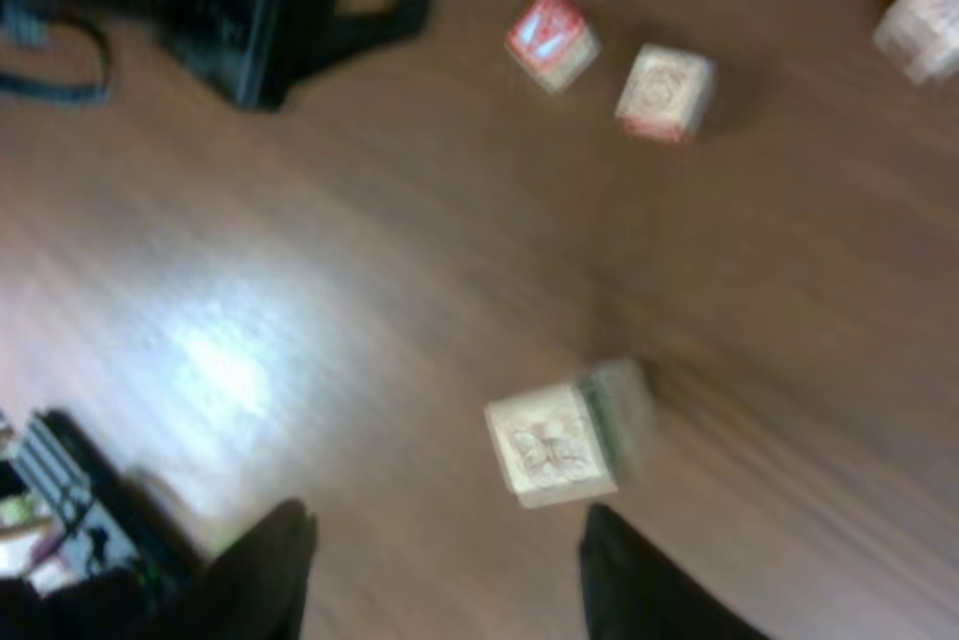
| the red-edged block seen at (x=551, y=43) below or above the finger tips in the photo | above |
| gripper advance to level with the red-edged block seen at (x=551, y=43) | 0.255 meters |
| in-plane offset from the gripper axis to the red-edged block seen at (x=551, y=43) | 0.054 meters to the right / 0.077 meters up |
